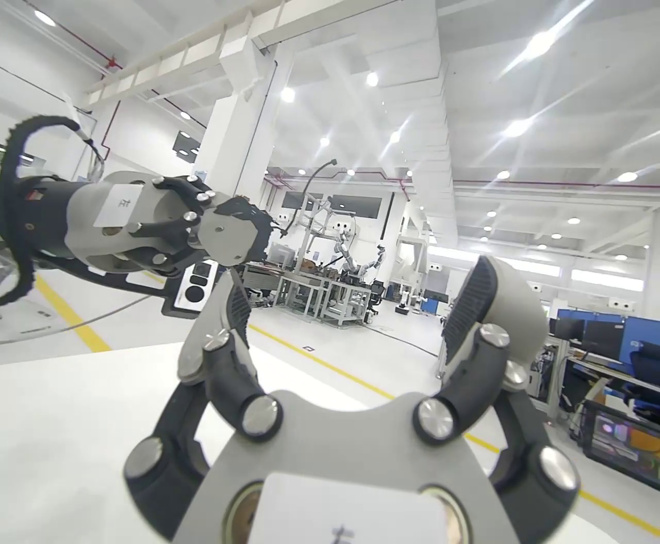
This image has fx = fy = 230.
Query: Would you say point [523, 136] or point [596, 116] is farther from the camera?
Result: Probably point [523, 136].
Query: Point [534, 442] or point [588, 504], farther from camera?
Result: Farther: point [588, 504]
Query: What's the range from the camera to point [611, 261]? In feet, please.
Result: That's 21.0 feet.
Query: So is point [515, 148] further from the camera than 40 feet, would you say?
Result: no
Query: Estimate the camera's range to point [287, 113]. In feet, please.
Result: Estimated at 18.3 feet.
